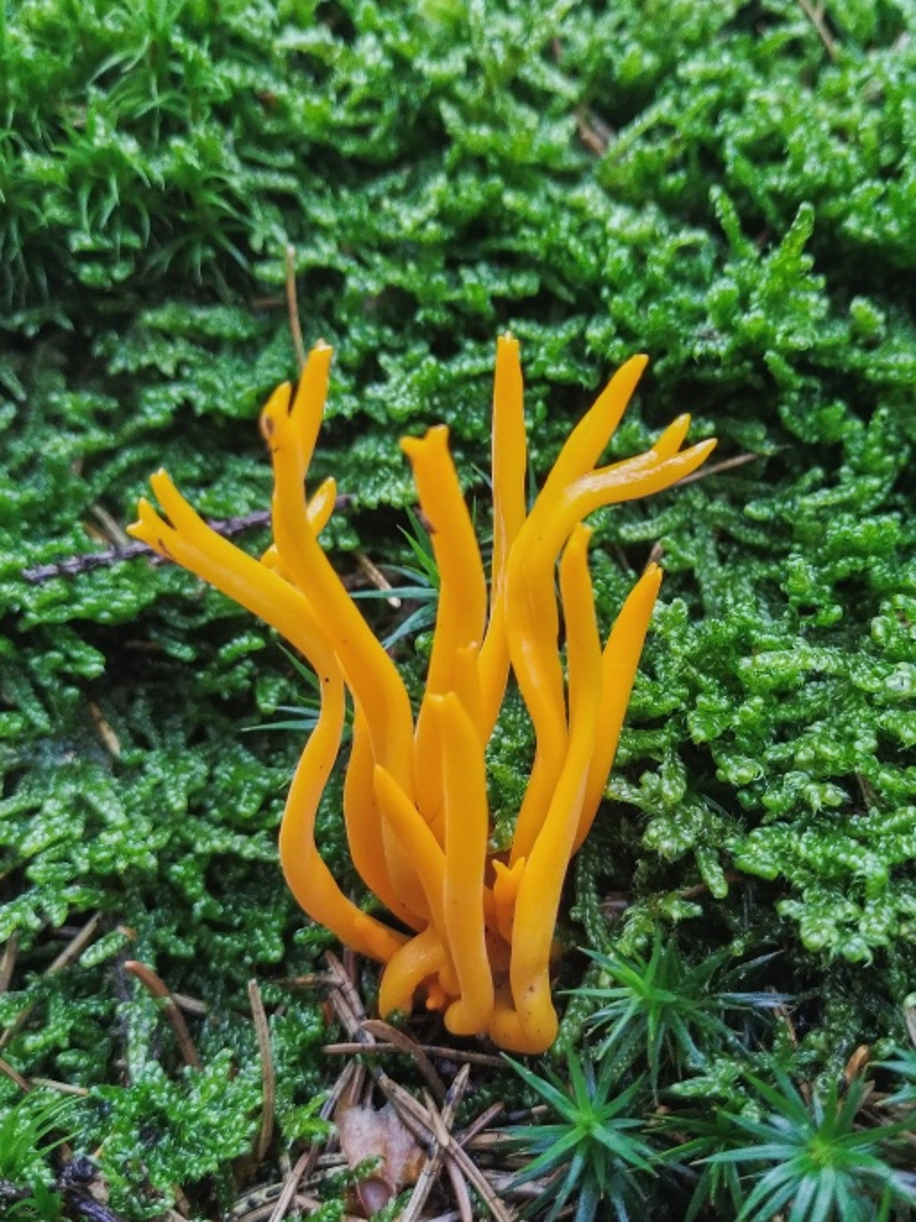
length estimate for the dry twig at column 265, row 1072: 1.6 cm.
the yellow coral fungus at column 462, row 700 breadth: 5.7 cm.
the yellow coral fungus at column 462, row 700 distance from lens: 12.1 cm.
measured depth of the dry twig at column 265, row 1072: 14.3 cm.
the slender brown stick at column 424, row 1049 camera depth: 14.4 cm.
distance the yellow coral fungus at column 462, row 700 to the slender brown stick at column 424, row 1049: 4.1 cm.
